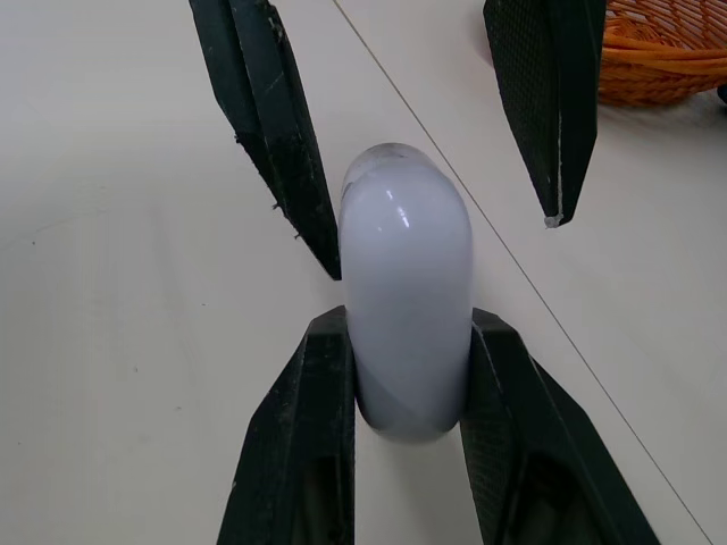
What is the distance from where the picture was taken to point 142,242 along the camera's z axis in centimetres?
26.0

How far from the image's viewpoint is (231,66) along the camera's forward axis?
8.0cm

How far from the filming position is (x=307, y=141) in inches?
3.32

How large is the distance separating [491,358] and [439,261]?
0.057ft

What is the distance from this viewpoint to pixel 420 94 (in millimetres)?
393

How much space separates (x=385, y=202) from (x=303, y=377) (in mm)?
30

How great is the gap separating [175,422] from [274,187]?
16.0 cm

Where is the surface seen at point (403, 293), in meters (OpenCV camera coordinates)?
(0.006, 0.003, 0.068)

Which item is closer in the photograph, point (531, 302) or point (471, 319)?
point (471, 319)

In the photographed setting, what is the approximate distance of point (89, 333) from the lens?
0.222m

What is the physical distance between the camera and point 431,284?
6.8 centimetres

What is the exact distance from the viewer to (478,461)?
0.071 m

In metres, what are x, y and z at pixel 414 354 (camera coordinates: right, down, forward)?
(0.008, 0.013, 0.071)

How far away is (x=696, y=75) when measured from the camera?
1.161ft

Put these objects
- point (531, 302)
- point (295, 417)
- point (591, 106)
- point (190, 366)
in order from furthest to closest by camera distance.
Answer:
point (531, 302), point (190, 366), point (591, 106), point (295, 417)

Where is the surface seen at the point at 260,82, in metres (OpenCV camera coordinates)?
(-0.019, -0.035, 0.081)

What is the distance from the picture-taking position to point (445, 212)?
2.84 inches

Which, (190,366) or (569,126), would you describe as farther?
(190,366)

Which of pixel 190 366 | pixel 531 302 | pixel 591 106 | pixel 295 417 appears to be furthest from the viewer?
pixel 531 302

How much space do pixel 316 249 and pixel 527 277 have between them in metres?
0.220

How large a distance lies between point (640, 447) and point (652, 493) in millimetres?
21

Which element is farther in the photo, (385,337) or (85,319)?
(85,319)

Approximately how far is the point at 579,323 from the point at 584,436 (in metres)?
0.222
